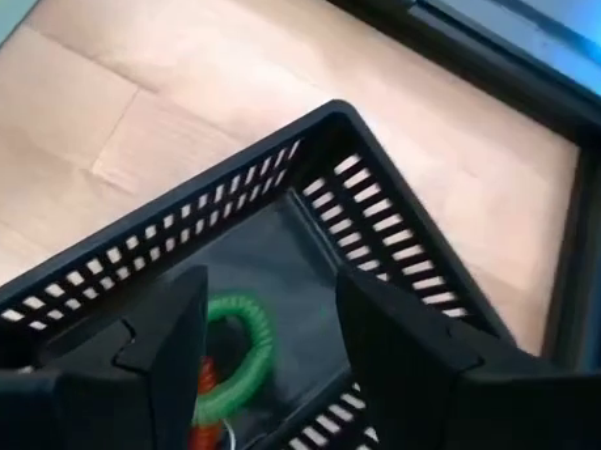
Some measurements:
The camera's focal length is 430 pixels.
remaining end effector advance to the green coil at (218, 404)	2.5 cm.
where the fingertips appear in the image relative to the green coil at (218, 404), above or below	Above.
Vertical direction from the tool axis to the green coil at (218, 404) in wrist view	Down.
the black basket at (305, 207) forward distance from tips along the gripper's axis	8.9 cm.
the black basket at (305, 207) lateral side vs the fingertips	Right.
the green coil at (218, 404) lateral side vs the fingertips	Left.
